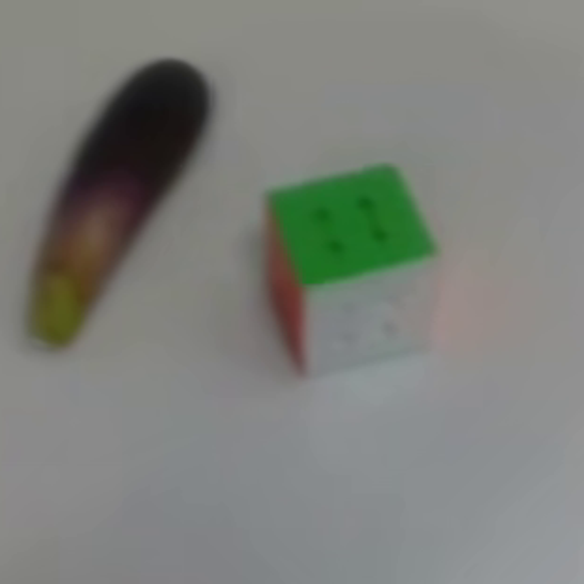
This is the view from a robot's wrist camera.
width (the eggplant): 3.6 cm
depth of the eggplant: 46.8 cm
